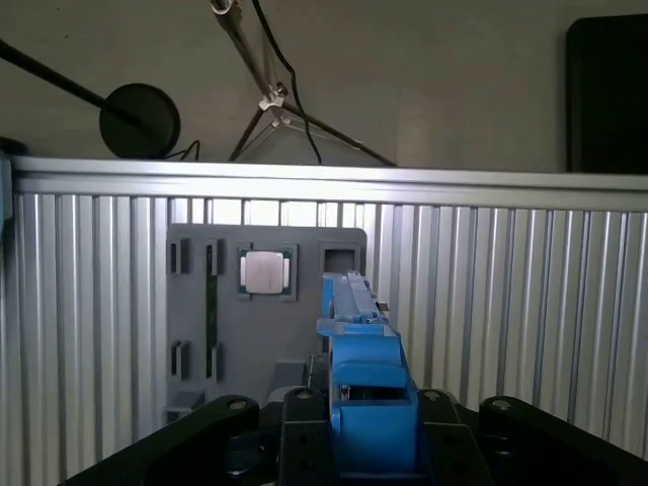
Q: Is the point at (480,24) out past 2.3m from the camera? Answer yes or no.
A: no
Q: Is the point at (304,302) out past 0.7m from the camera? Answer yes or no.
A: no
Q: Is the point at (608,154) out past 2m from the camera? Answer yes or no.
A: no
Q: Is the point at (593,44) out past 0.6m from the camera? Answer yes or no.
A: yes
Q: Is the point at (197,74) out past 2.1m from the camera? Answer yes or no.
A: no
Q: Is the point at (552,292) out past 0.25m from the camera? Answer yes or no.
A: yes
